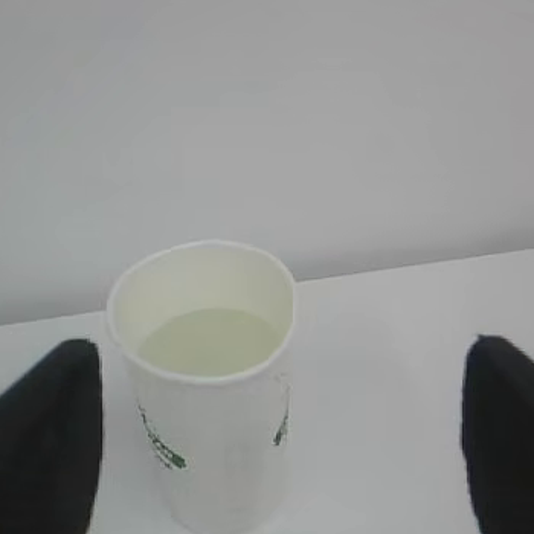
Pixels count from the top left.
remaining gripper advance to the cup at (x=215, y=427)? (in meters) About 0.142 meters, forward only.
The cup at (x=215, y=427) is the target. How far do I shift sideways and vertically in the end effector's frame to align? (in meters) Move 0.024 meters to the left and 0.114 meters down.
